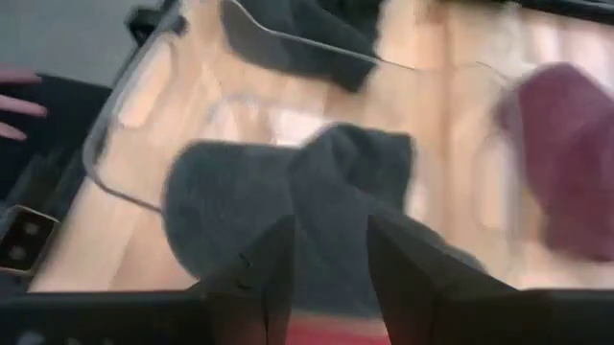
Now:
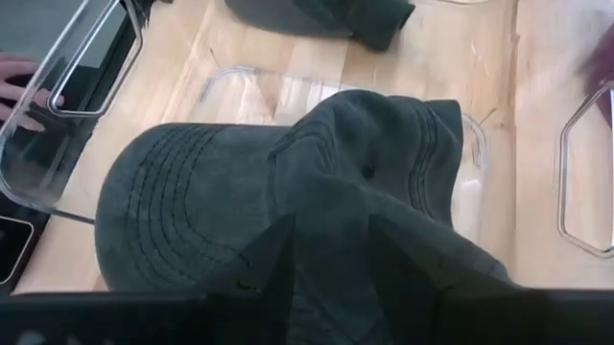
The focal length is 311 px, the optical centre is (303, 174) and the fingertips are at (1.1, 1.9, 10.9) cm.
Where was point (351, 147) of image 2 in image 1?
[340, 163]
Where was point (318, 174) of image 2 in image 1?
[329, 182]
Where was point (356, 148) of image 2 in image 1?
[343, 164]
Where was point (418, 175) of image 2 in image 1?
[385, 184]
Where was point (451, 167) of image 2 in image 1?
[405, 178]
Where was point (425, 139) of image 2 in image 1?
[389, 160]
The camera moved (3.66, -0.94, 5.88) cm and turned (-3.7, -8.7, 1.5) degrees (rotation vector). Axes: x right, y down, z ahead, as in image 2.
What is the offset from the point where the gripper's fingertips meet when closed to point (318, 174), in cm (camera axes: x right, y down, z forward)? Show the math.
Match in image 1: (329, 182)
Lens distortion: small
Without the rotation = (329, 182) rotated by (3.7, 8.7, -1.5) degrees = (378, 160)
Disparity in x = 378 - 318 = 60 px
Pixels from centre = 378 - 303 = 75 px
Depth = (focal length · move right - pixels from centre · move ahead) / disparity = (311 · 3.66 - 75 · 5.88) / 60 = (1138.26 - 441) / 60 = 697.26 / 60 = 11.6 cm
Right of the camera = (x - centre x) · depth / focal length = (318 - 303) · 11.6 / 311 = 0.6 cm
Down from the camera = (y - centre y) · depth / focal length = (174 - 174) · 11.6 / 311 = 0.0 cm
From the fingertips = (right, down, depth) - fingertips = (0.6, 0.0, 11.6) - (1.1, 1.9, 10.9) = (-0.5, -1.9, 0.7) cm
Between the fingers? maybe
